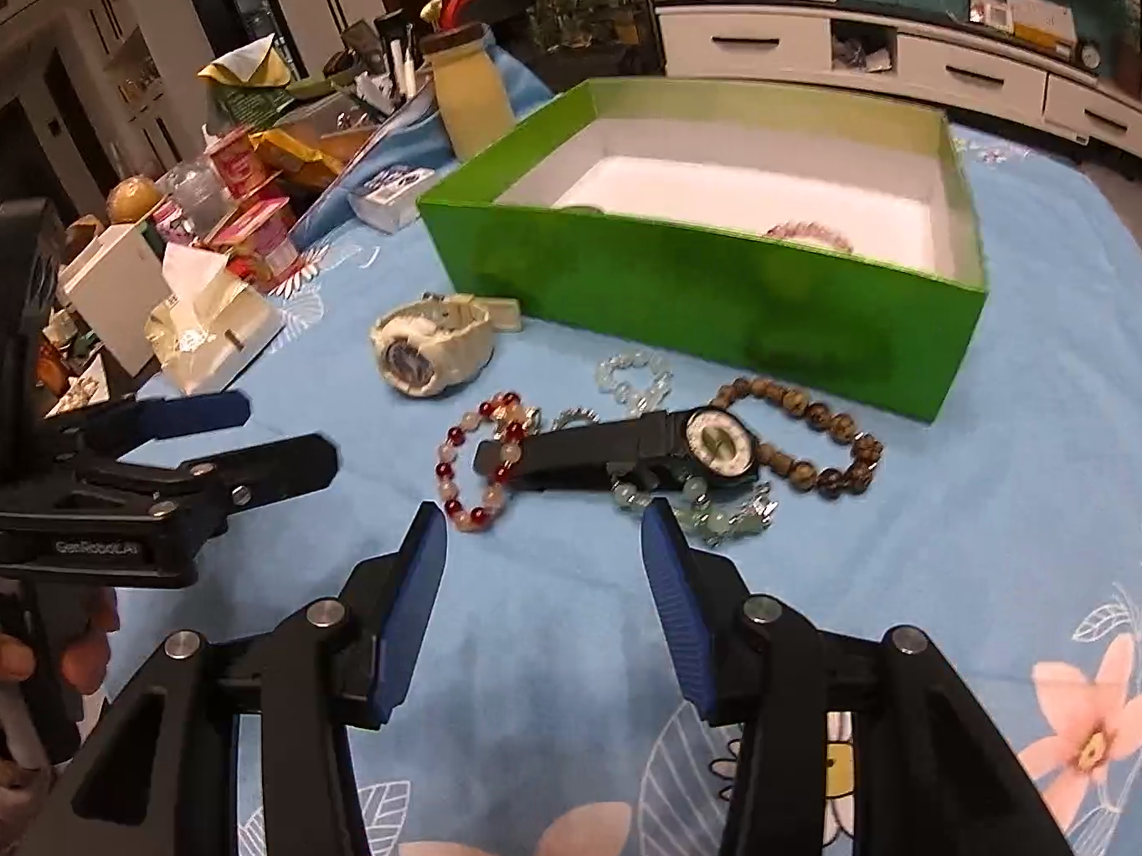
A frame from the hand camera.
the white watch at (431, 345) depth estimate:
24 cm.
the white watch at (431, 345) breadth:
8 cm.
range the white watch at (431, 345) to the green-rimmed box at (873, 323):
20 cm.
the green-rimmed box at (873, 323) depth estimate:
17 cm.
